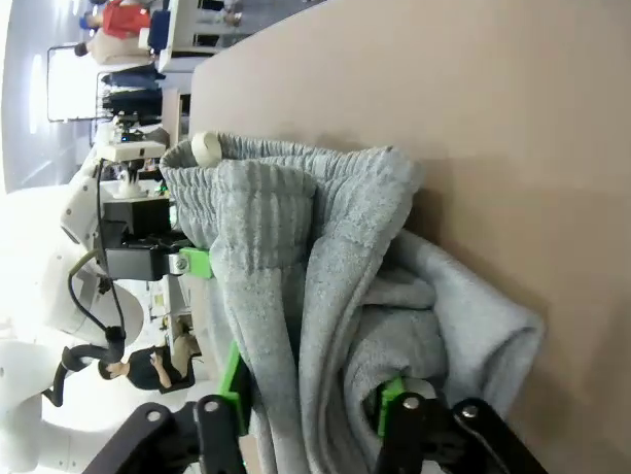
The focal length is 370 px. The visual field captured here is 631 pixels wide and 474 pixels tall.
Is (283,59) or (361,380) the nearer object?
(361,380)

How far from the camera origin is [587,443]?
0.252ft

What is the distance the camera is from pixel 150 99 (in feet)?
11.351

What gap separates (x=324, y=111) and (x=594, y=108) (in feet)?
0.509

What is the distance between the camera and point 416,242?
0.135m

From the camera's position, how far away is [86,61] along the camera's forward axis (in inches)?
130.60

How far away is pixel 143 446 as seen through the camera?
7.9 cm

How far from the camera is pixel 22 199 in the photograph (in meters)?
3.073

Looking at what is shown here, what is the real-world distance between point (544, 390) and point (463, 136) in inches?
3.51

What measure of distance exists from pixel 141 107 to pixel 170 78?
0.466m

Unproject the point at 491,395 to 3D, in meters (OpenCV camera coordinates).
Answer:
(0.058, 0.052, 0.106)

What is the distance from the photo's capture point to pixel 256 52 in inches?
12.43

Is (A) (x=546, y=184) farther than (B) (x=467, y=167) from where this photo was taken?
No

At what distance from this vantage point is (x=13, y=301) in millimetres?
2909

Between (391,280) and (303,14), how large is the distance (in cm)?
19.8

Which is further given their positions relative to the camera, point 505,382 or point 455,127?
point 455,127

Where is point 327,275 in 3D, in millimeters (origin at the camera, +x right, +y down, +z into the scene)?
(4, 12, 116)

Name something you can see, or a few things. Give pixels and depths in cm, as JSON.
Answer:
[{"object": "training pants", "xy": [321, 260], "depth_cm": 12.0}]
